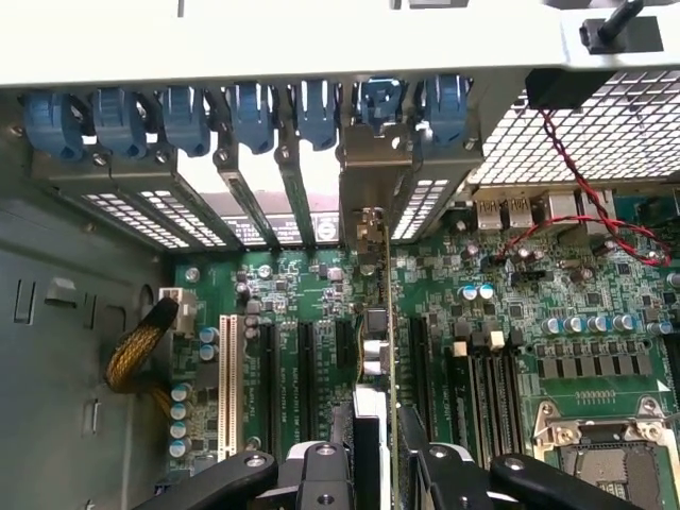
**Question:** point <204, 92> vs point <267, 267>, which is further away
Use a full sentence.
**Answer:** Out of point <204, 92> and point <267, 267>, the one further from the camera is point <267, 267>.

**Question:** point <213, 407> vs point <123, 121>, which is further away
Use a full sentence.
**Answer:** Out of point <213, 407> and point <123, 121>, the one further from the camera is point <213, 407>.

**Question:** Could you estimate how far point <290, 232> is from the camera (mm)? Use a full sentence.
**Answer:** The depth of point <290, 232> is 237 mm.

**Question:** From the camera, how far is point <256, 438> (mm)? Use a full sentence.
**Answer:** In camera coordinates, point <256, 438> has a depth of 219 mm.

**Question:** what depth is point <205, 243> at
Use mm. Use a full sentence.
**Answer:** The camera depth at point <205, 243> is 224 mm.

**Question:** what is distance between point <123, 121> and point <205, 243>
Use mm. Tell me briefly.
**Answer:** Straight-line distance, point <123, 121> to point <205, 243>: 105 mm.

